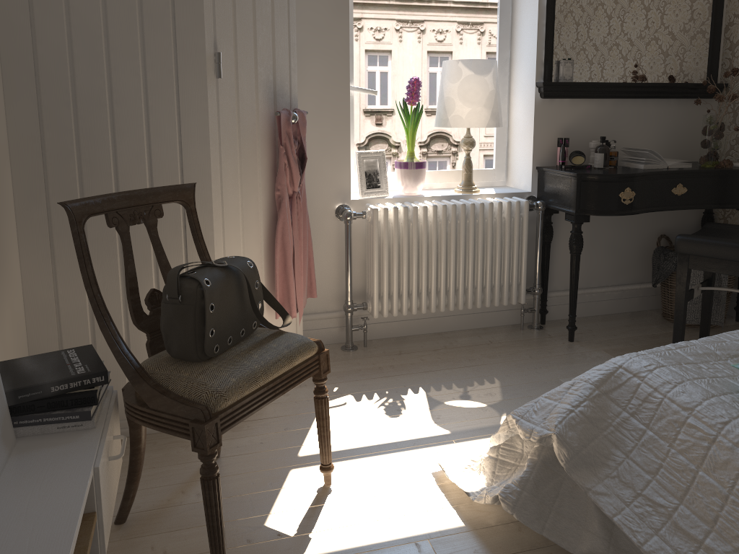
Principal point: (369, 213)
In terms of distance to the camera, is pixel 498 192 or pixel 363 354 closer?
pixel 363 354

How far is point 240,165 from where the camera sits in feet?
7.53

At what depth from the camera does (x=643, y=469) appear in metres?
1.41

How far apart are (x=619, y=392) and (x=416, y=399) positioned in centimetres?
105

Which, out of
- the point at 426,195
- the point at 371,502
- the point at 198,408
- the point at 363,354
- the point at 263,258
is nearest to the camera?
the point at 198,408

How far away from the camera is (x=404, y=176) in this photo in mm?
3099

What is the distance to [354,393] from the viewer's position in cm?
253

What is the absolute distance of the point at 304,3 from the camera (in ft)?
9.15

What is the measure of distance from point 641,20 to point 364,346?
2.17 m

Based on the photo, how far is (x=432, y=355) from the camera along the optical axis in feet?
9.55

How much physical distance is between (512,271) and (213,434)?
1.98 m

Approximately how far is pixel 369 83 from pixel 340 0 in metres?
0.48

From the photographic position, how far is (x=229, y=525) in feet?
5.69

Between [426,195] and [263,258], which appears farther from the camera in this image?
[426,195]

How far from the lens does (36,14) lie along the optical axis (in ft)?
6.38

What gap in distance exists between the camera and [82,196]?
207 centimetres

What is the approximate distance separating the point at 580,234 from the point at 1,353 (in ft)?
7.77

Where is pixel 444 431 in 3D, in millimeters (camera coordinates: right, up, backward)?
(262, -767, -2232)

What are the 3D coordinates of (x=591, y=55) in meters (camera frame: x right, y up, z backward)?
(1.12, 0.80, -3.21)

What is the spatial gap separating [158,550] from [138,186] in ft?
3.56

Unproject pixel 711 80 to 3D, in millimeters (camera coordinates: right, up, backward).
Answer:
(1841, 714, -3431)

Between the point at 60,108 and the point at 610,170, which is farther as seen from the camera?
the point at 610,170

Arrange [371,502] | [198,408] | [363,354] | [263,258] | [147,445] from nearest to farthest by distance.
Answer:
[198,408] < [371,502] < [147,445] < [263,258] < [363,354]
